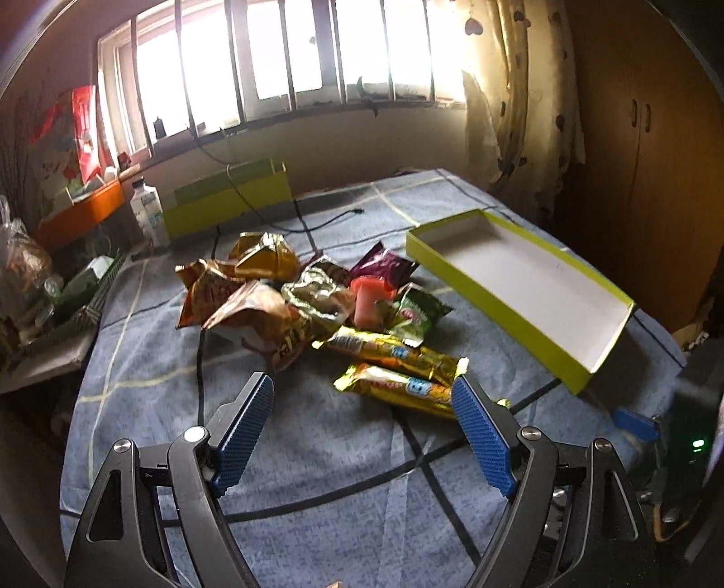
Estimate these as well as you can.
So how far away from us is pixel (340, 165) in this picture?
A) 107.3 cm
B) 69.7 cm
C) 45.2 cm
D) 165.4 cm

B

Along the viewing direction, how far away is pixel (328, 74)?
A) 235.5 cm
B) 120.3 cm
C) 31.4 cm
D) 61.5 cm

D

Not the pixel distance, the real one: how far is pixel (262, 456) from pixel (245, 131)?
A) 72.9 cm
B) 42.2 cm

A

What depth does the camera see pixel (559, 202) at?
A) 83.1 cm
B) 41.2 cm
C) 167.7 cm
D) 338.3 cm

A

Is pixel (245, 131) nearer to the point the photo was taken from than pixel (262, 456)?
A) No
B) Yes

A

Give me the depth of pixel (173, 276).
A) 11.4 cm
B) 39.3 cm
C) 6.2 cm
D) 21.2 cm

B

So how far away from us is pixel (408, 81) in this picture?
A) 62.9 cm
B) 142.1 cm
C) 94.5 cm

A

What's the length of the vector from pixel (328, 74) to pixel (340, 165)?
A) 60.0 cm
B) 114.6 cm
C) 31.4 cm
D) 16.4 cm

C

